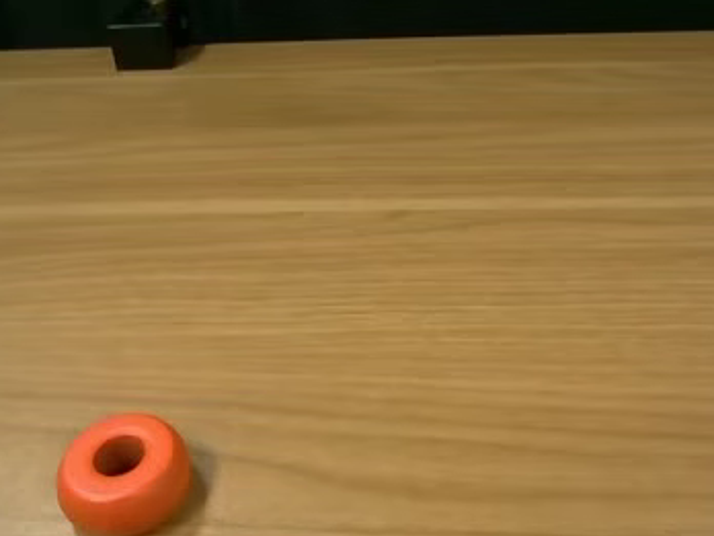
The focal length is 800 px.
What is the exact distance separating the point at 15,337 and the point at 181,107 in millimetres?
227

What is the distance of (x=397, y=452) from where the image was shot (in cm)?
28.9

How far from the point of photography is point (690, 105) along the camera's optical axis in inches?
19.22

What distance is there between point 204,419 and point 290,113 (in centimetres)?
25.7

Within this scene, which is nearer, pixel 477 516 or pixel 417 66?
pixel 477 516

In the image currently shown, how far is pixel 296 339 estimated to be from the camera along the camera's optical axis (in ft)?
1.117

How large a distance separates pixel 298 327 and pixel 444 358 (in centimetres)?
6.5

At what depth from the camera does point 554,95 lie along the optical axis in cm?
51.0

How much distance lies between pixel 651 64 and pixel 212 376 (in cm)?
38.4

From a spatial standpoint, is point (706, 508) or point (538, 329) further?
point (538, 329)

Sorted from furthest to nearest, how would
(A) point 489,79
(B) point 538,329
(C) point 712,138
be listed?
1. (A) point 489,79
2. (C) point 712,138
3. (B) point 538,329

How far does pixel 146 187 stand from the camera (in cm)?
44.9

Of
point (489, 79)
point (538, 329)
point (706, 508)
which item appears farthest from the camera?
point (489, 79)

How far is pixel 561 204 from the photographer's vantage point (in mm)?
410

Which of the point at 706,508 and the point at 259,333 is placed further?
the point at 259,333

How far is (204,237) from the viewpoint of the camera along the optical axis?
405mm

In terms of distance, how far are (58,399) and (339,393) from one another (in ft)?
0.371

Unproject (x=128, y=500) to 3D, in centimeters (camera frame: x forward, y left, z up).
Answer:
(25.7, 7.3, -7.4)

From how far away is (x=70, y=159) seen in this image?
48.3cm

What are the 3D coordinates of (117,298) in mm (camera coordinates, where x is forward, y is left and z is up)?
(371, 111, -14)

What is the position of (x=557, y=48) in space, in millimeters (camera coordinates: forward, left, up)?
(573, -146, 160)

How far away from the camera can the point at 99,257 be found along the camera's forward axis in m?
0.398

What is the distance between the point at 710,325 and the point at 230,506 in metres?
0.206
